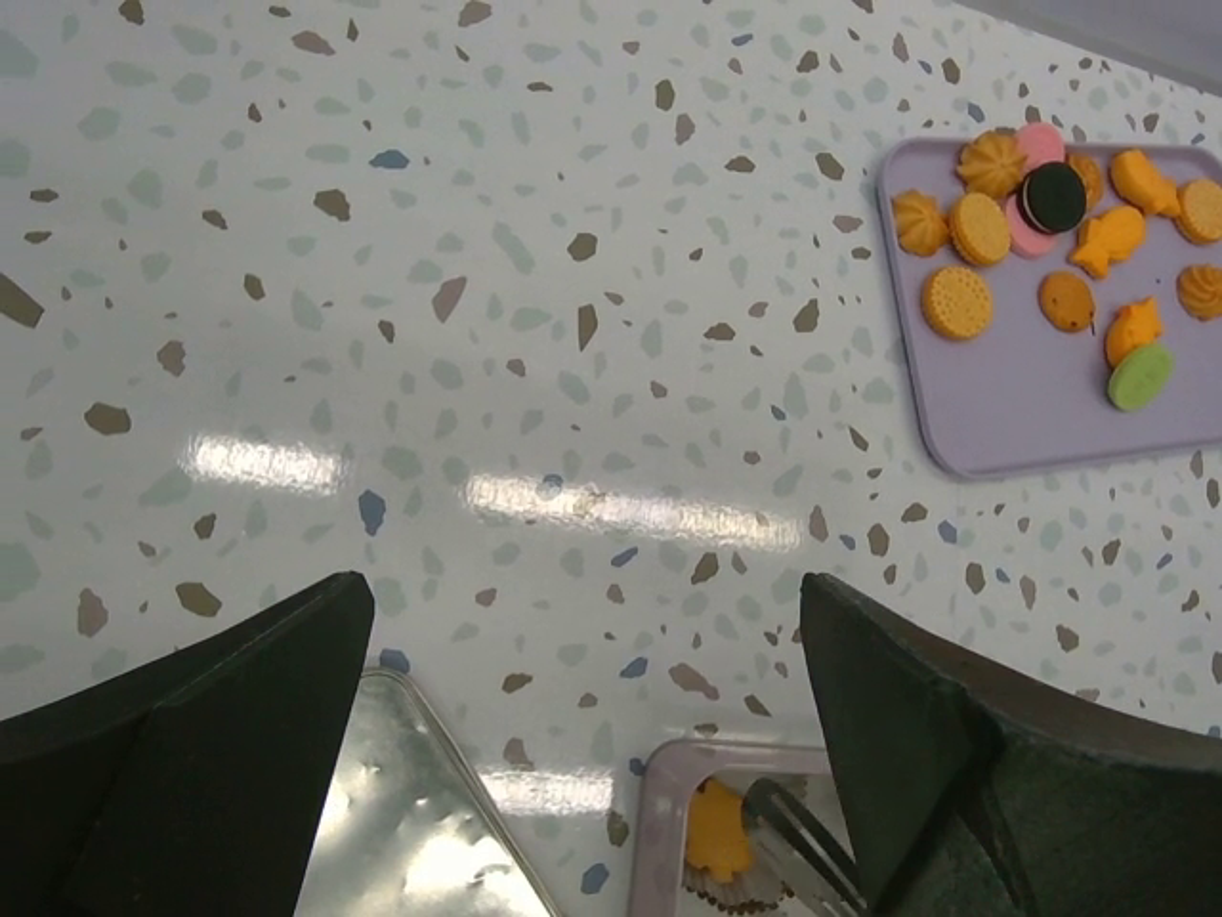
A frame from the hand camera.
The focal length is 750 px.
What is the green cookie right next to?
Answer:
An orange fish-shaped piece
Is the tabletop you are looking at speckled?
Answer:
Yes, the white surface is covered in coloured speckles.
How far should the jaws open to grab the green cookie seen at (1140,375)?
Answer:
2.0 in
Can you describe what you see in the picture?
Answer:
I see a speckled white surface with a purple tray of assorted cookies at the upper right, a shiny metallic tray and part of another container at the bottom, and two dark gripper fingers in the foreground.
